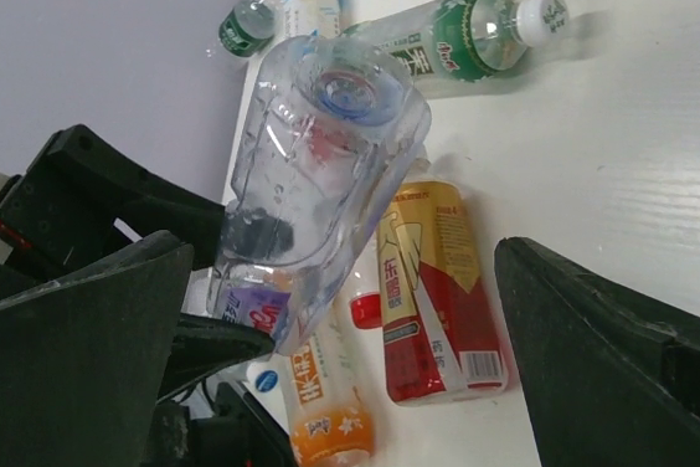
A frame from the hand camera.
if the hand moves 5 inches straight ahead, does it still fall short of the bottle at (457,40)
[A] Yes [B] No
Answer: A
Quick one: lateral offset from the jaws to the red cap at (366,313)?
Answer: 0.6 inches to the right
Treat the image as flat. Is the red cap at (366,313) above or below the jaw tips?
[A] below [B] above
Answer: A
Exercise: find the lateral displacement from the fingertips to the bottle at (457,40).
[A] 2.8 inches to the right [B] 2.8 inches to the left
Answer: A
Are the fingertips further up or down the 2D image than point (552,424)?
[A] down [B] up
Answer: B
